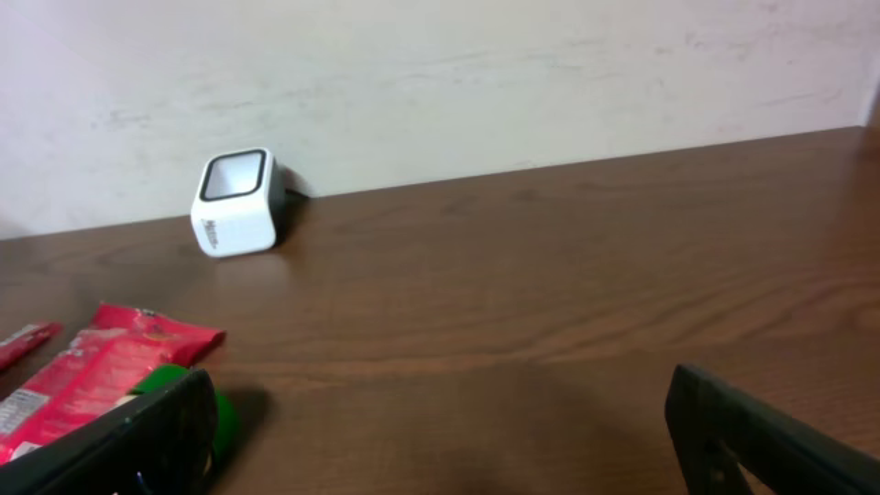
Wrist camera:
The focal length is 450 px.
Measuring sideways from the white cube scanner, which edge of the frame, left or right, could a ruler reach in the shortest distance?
left
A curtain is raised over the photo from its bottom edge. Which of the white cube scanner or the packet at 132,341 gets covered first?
the packet
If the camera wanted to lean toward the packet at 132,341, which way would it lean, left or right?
left
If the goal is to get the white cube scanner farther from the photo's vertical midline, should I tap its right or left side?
right
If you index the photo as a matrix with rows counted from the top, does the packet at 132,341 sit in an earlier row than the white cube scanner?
no
